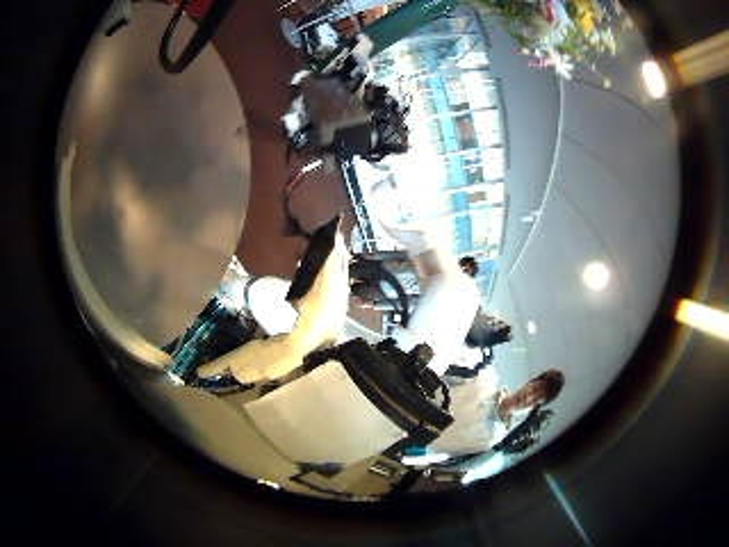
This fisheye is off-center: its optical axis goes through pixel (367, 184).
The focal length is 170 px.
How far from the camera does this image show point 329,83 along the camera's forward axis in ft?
0.410

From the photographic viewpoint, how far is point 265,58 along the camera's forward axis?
1572mm

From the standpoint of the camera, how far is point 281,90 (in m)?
1.867

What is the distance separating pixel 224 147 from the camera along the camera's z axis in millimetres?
423

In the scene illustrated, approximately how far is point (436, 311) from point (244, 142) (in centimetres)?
68.1

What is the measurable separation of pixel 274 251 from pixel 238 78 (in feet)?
5.484

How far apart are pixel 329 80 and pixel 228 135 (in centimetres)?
51.8

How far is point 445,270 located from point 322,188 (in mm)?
2401

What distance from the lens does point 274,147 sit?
1664 mm

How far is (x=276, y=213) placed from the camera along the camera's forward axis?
1.547 metres

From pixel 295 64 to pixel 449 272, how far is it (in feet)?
10.113

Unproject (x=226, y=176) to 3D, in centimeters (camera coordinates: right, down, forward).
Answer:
(-42.0, -2.6, 42.4)

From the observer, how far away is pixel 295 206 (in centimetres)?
183.3

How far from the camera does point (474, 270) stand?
1.221 metres

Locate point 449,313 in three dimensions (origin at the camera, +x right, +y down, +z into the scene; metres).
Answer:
(0.113, 0.175, 0.186)

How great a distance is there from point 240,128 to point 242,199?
24.2 centimetres

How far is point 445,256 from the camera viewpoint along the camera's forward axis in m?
0.264

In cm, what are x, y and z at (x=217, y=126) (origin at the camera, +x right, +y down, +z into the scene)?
(-45.5, -17.8, 39.9)
